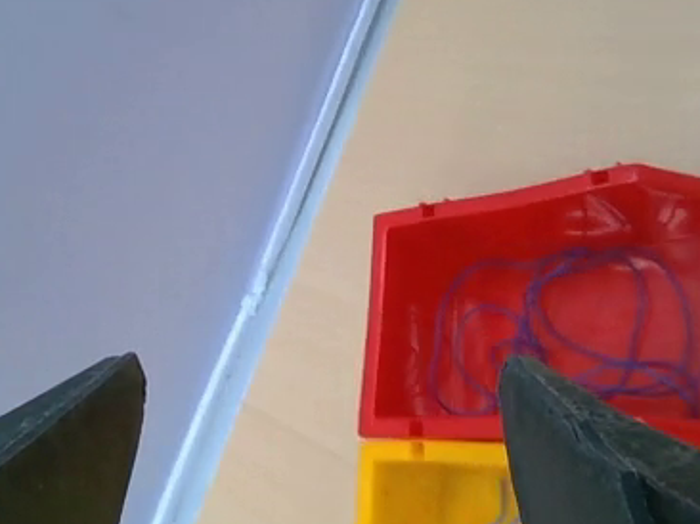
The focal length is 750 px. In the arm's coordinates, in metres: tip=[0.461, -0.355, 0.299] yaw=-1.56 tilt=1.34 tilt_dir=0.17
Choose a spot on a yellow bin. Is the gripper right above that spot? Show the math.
Yellow bin: pixel (425, 488)
Where the gripper would land: (668, 501)
Offset right in the image: about -0.115 m
Offset up in the image: about 0.013 m
Image right, in the arm's axes = (cos(yaw), sin(yaw)) = (cos(-1.56), sin(-1.56)) = (0.011, -1.000)
Image up, in the arm's axes = (-sin(yaw), cos(yaw)) = (1.000, 0.011)
Move = offset right * image right + offset up * image up = -0.115 * (0.011, -1.000) + 0.013 * (1.000, 0.011) = (0.012, 0.115) m
Goal = tip + move = (0.461, -0.355) + (0.012, 0.115) = (0.473, -0.240) m
Distance to move = sqrt(0.012^2 + 0.115^2) = 0.116 m
Lined up (within 0.02 m)? 0.116 >= 0.02, so no
